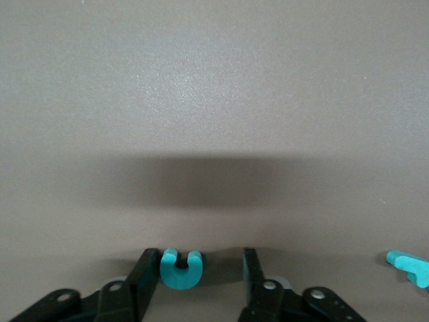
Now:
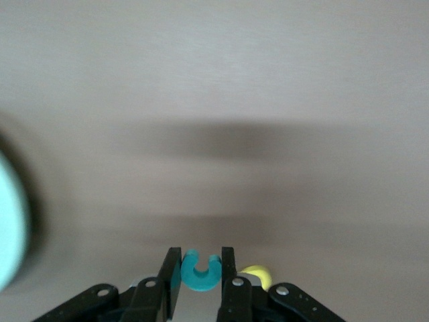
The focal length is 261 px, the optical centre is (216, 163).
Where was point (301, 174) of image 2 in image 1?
[167, 140]
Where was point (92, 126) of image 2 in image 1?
out of view
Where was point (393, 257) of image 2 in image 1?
[316, 263]
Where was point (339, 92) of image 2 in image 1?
[207, 15]
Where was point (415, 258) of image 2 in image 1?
[345, 262]
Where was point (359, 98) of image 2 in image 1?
[237, 25]
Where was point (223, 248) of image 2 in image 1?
on the gripper
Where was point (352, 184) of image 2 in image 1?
[243, 152]
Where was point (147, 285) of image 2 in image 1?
on the gripper
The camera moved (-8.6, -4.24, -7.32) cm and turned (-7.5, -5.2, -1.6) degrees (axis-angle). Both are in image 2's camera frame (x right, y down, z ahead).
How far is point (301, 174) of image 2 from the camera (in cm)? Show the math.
Same point in image 1: (167, 140)
Lens distortion: small
With the camera's turn undone = (167, 140) rotated by (7.5, 5.2, 1.6) degrees = (192, 104)
Parallax in x = 192 - 301 = -109 px
Pixels from centre = 192 - 216 = -24 px
Depth = (focal length × move right - pixels from centre × move ahead) / parallax = (261 × (-8.6) - (-24) × (-7.32)) / (-109) = (-2244.6 - 175.68) / (-109) = -2420.28 / (-109) = 22.2 cm
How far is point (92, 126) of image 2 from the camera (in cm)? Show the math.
Same point in image 1: out of view, so can't triangulate
Estimated depth ≈ 21.9 cm
